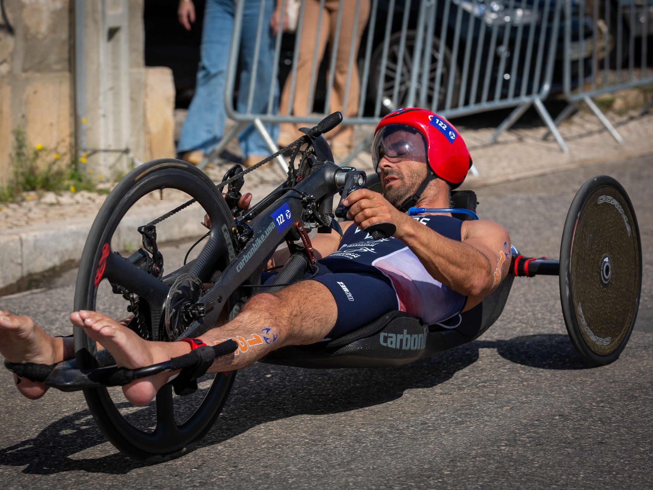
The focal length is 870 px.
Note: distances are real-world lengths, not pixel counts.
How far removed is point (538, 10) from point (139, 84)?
434 centimetres

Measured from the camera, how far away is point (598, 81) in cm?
1115

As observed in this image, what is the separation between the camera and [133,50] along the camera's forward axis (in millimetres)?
6490

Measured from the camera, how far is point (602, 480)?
8.40 feet

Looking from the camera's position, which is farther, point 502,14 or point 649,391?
point 502,14

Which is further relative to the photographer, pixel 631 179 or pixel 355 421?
pixel 631 179

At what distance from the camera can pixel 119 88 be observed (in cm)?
634

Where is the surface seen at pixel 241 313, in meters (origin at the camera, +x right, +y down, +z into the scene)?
(-0.27, 0.21, 2.68)

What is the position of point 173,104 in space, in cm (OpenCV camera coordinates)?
(-122, -112, 687)

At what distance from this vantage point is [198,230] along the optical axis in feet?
19.4

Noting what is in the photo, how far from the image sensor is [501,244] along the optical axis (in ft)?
10.8

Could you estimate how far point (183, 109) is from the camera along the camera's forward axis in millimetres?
9586

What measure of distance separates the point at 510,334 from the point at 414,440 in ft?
4.54

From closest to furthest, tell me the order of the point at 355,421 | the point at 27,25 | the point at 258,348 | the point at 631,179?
1. the point at 258,348
2. the point at 355,421
3. the point at 27,25
4. the point at 631,179

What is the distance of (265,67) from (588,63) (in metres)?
4.45

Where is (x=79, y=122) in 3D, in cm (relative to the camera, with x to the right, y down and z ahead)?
(-178, -88, 622)

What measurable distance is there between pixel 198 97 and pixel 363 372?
3953 millimetres

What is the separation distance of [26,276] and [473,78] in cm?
475

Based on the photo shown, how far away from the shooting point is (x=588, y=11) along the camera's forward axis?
1017cm

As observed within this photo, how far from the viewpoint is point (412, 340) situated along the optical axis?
3.05m

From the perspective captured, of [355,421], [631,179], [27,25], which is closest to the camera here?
[355,421]

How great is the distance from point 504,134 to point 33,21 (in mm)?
5292
